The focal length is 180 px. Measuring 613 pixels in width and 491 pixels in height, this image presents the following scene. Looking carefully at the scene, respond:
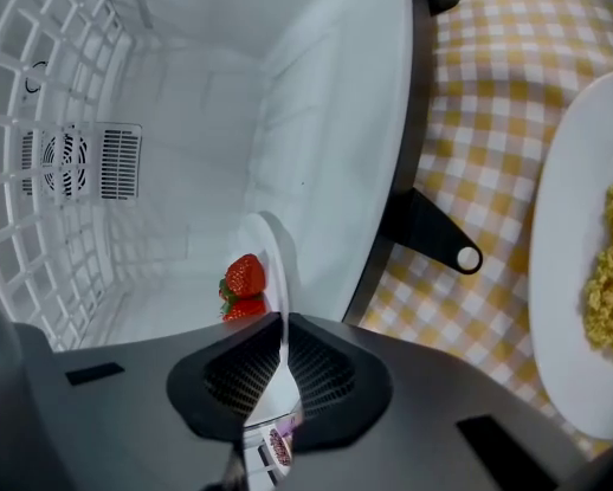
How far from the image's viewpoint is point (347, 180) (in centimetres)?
8.7

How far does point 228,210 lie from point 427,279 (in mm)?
239

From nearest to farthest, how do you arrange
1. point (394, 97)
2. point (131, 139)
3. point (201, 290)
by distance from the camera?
point (394, 97) → point (131, 139) → point (201, 290)

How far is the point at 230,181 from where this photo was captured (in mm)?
220

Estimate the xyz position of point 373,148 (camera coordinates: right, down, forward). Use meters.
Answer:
(0.032, -0.044, 0.074)

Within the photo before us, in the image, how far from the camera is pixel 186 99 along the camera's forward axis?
0.149 metres

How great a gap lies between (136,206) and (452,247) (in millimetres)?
308

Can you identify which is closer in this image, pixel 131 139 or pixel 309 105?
pixel 309 105

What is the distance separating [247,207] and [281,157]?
10.0 centimetres

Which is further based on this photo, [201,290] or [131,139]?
[201,290]

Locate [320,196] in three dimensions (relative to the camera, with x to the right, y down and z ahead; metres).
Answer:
(0.008, -0.028, 0.103)

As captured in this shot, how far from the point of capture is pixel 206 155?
19.1 cm

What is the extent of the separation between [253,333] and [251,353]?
10 mm

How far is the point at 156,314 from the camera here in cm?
17.8

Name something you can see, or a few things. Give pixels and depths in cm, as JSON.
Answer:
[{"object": "white plate", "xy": [276, 267], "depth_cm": 13.1}, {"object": "strawberries", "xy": [243, 278], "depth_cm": 13.0}]

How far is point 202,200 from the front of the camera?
0.697 ft

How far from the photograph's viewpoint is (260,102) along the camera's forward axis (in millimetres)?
190

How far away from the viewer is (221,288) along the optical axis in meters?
0.142
